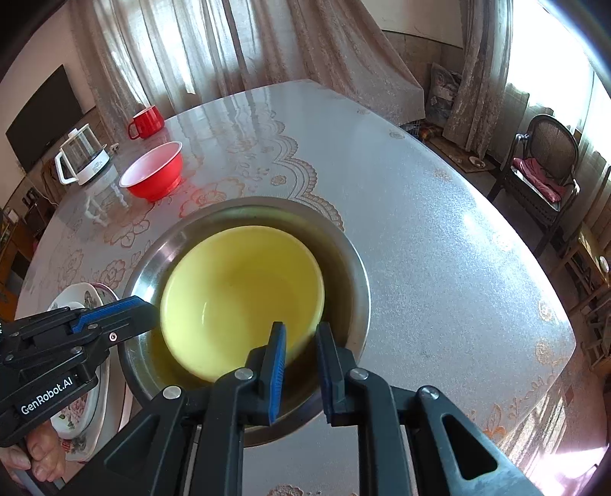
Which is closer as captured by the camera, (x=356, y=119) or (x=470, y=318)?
(x=470, y=318)

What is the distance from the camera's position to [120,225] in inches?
11.34

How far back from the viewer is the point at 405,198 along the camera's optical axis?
0.785 feet

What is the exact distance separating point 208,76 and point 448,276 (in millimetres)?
1882

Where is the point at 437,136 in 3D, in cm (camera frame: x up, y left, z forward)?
(129.0, -136.4, 177.2)

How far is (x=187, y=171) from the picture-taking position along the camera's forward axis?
13.17 inches

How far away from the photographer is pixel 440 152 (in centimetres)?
163.7

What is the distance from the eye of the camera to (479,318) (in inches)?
6.10

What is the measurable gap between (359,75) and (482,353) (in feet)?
5.757

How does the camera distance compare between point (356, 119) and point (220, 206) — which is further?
point (356, 119)

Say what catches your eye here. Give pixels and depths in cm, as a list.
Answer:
- yellow bowl (237,290): 17.6 cm

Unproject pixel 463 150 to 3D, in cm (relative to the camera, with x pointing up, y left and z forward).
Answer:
(110.9, -156.4, 163.9)

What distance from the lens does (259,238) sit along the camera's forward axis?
0.166m

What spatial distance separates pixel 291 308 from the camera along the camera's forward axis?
158 mm

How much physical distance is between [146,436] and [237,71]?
192.7cm

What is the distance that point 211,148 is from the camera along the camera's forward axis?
1.211 ft

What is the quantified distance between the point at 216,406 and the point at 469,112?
241.8 cm

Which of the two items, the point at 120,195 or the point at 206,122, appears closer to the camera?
the point at 120,195
